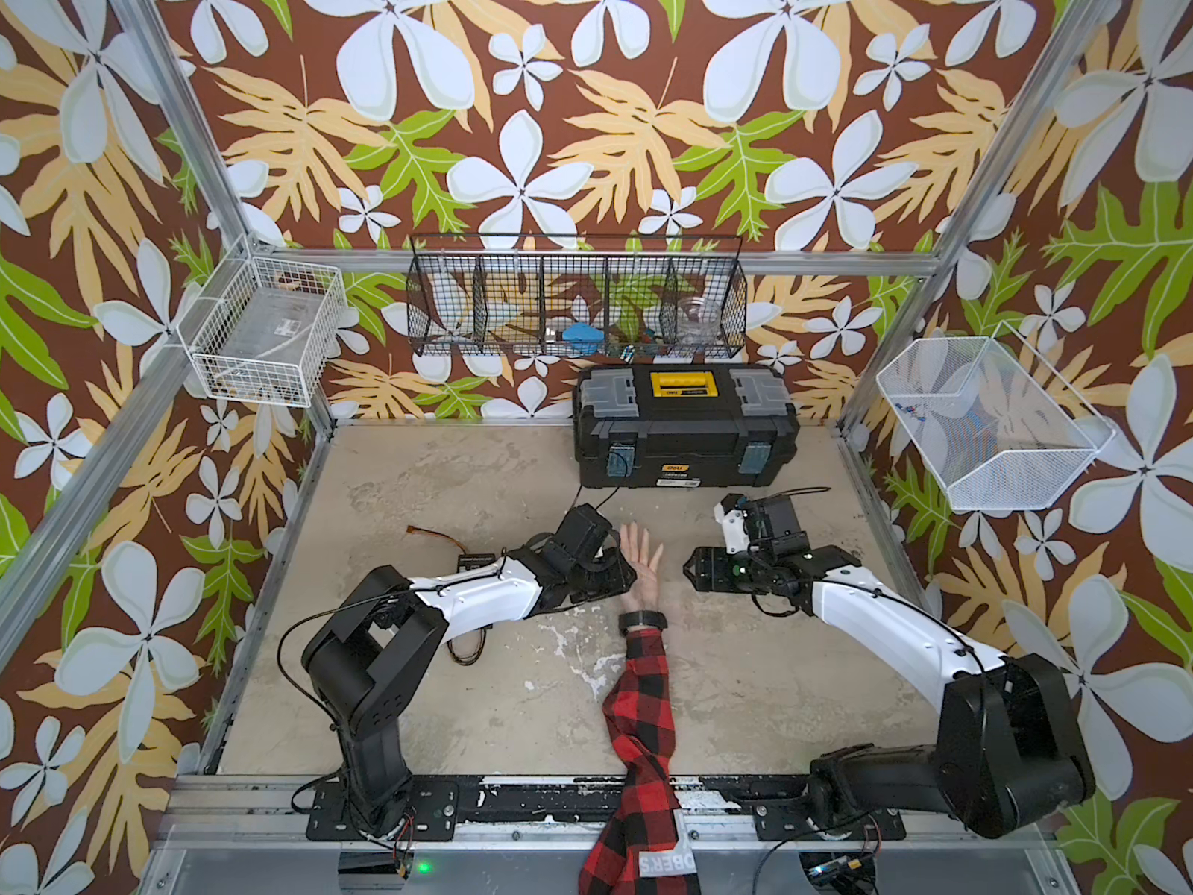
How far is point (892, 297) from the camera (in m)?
1.030
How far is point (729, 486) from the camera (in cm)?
110.1
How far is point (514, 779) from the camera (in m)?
0.785
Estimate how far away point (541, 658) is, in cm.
89.8
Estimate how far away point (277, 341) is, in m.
0.852
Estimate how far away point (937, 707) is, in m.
0.474
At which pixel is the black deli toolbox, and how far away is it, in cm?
(636, 426), 98.7 cm
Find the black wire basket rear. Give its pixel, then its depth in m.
(543, 294), 0.984 m
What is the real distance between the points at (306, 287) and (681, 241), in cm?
65.6
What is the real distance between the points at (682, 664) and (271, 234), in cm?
100.0
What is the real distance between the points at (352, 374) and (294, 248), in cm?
28.6
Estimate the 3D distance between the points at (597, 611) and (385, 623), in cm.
48.7
